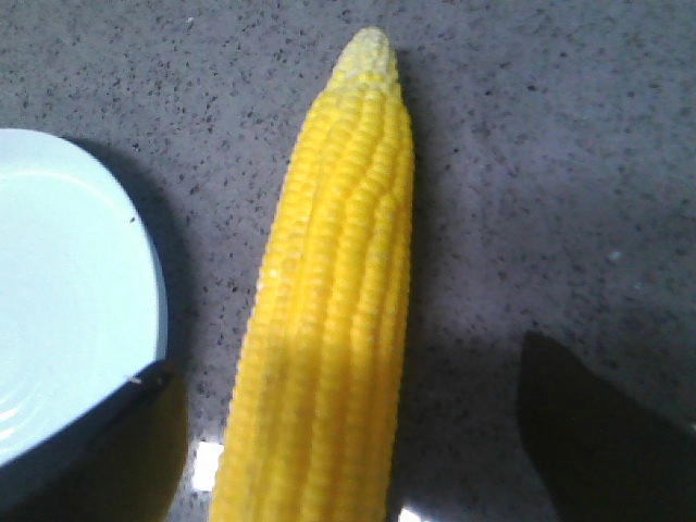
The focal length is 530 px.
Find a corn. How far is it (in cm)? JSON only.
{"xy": [312, 423], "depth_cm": 14.6}
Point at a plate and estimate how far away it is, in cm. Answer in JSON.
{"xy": [83, 303], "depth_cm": 22.4}
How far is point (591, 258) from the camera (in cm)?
18.3
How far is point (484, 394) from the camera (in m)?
0.180
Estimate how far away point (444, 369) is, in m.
0.186
